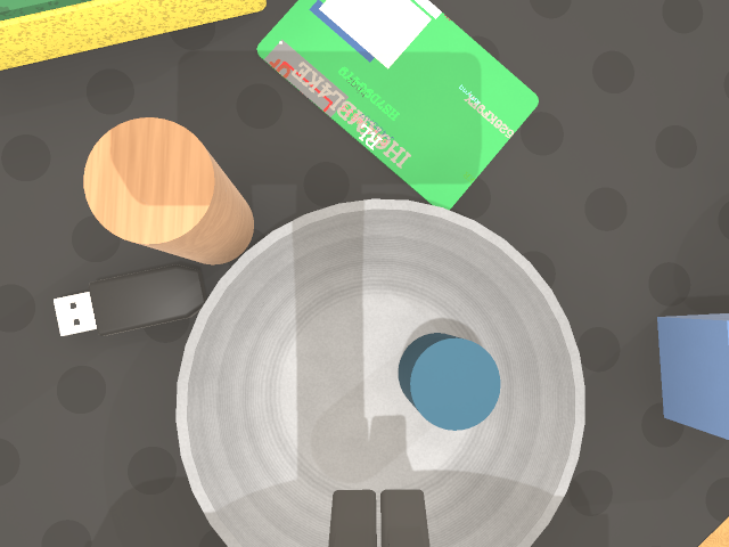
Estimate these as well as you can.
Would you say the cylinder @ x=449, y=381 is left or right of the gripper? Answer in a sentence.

Compared with the jaws, the cylinder @ x=449, y=381 is off to the right.

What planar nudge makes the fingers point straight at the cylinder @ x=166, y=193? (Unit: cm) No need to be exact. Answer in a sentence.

Before approaching the cylinder @ x=166, y=193, the arm must first move 4 cm left and 8 cm up.

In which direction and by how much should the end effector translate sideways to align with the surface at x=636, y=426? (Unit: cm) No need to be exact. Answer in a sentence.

The side-to-side move that centers the gripper on the surface at x=636, y=426 is 9 cm right.

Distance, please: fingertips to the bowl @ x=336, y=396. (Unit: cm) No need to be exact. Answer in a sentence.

From the end effector fingertips to the bowl it is 5 cm.

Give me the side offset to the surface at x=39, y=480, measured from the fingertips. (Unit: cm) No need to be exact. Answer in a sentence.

To line the gripper up with the surface at x=39, y=480, it needs to move 11 cm left.

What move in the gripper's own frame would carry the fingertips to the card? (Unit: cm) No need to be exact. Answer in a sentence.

For the jaws to reach the card, they need to travel 1 cm right, 9 cm up and 10 cm forward.

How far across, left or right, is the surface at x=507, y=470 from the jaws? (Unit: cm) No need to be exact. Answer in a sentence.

The arm's lateral step to align the jaws with the surface at x=507, y=470 is 4 cm right.

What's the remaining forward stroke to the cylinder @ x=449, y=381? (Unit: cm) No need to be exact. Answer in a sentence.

The forward offset of the cylinder @ x=449, y=381 from the gripper's fingertips along the gripper's axis is 3 cm.

